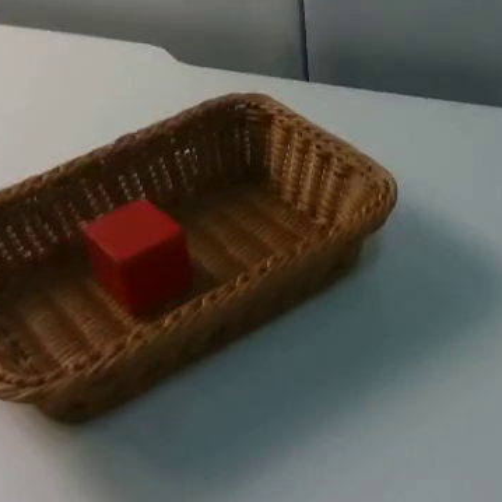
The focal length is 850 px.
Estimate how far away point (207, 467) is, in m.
0.49
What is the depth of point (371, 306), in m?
0.58
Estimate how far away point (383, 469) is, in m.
0.48
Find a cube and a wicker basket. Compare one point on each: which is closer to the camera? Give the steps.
Cube: pixel (137, 248), depth ≈ 55.7 cm
Wicker basket: pixel (277, 202), depth ≈ 66.8 cm
Compare the depths: 55.7 < 66.8
Closer to the camera: cube
